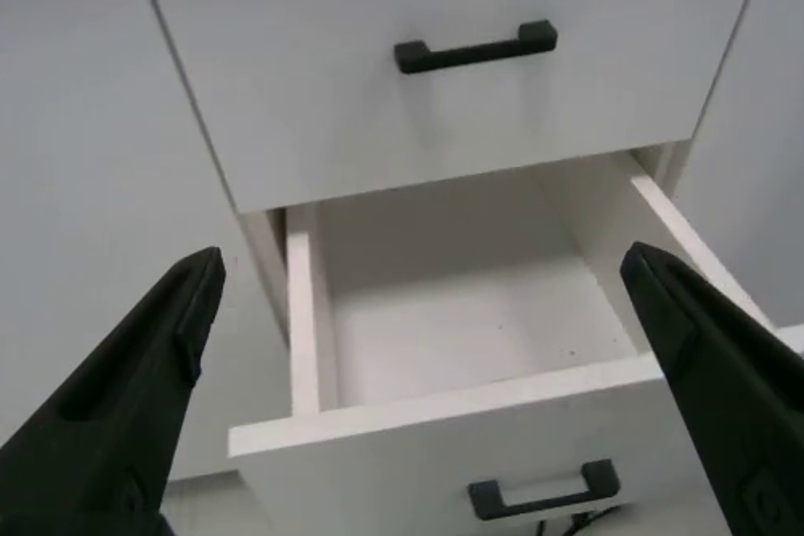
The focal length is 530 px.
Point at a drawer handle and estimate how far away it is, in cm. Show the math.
Location: (536, 32)
Opposite edges: (395, 60), (555, 34)
Apparent size = √((555 - 395)² + (60 - 34)²) = 162 px
True size ≈ 10.5 cm
Distance = focal length · true size / apparent size = 530 · 10.5 / 162 = 34.4 cm
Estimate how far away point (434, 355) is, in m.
0.526
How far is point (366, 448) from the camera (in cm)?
30.8
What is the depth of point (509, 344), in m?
0.528
